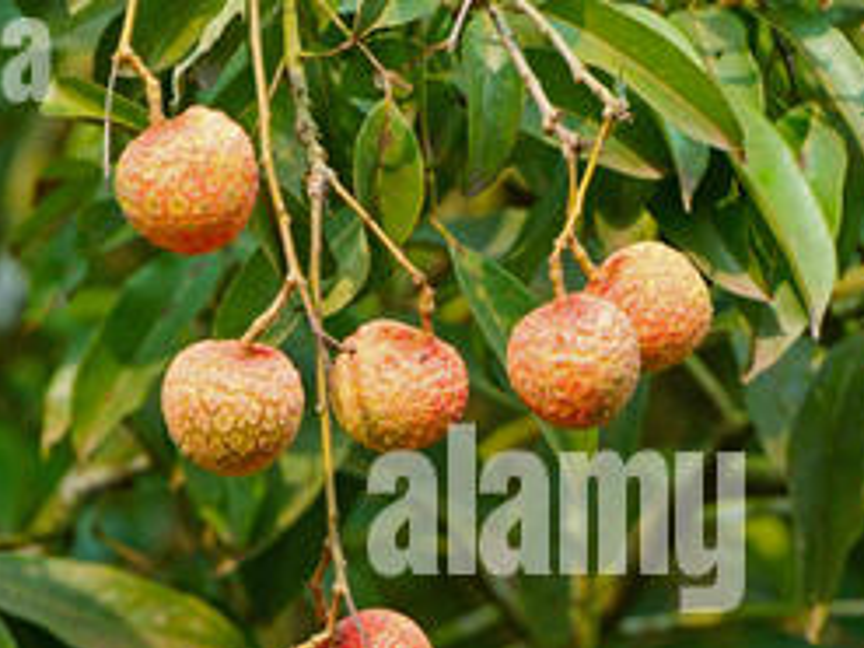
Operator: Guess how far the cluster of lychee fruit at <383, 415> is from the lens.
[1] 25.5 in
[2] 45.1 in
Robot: 1
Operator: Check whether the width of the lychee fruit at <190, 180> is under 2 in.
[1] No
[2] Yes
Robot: 2
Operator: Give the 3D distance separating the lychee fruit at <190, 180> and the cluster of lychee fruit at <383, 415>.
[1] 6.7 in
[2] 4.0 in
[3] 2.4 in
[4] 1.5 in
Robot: 3
